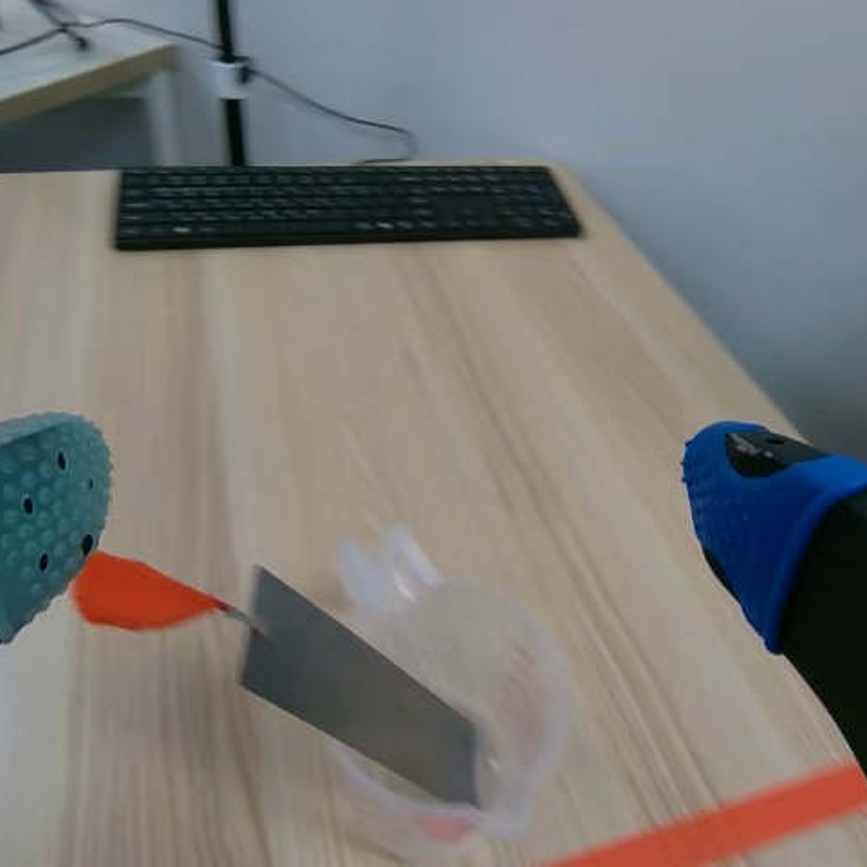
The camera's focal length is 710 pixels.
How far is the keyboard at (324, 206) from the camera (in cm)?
64.9
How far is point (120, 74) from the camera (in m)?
0.862
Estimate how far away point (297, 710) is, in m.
0.230
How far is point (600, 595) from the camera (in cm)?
39.8
